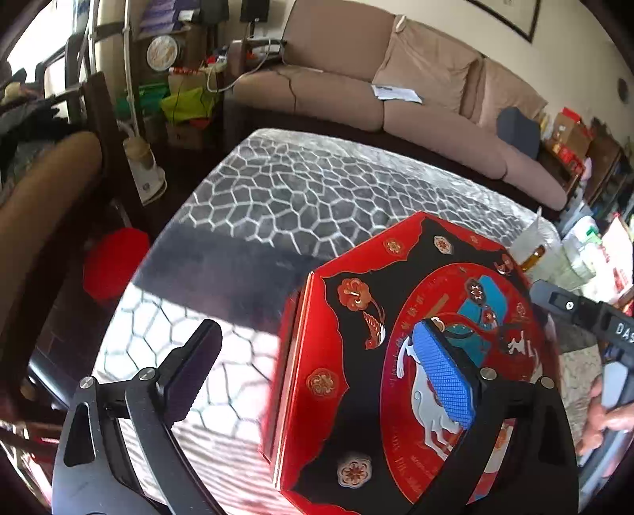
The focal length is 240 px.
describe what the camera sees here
A gripper with a blue textured pad is over a red and black decorated box on a covered table, with a brown sofa behind it and a hand at the right edge.
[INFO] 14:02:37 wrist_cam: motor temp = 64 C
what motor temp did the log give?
The log gave a motor temp of 64 C.
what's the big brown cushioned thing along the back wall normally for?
sitting or lounging
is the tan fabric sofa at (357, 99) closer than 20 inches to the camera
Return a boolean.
False
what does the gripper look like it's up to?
handling the decorated red box
